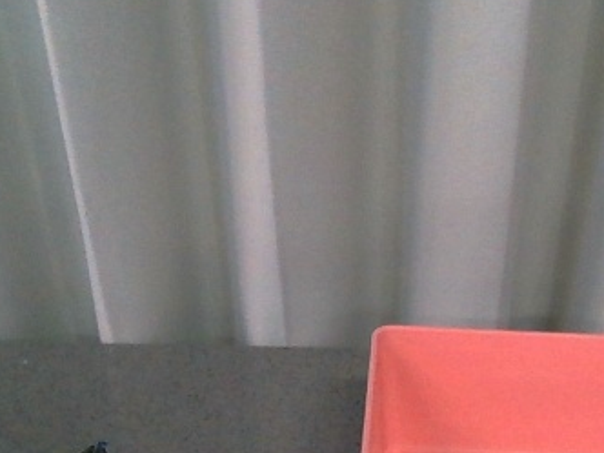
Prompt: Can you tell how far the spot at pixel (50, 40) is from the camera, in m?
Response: About 0.568 m.

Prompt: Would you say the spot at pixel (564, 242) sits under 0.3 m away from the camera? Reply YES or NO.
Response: NO

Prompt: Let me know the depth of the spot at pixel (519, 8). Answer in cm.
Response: Maybe 53.3 cm.

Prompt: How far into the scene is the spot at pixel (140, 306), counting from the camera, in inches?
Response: The camera is 27.0 in from the spot at pixel (140, 306).

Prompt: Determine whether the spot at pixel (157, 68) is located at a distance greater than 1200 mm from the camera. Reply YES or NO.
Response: NO

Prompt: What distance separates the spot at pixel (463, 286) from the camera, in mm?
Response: The depth is 640 mm.

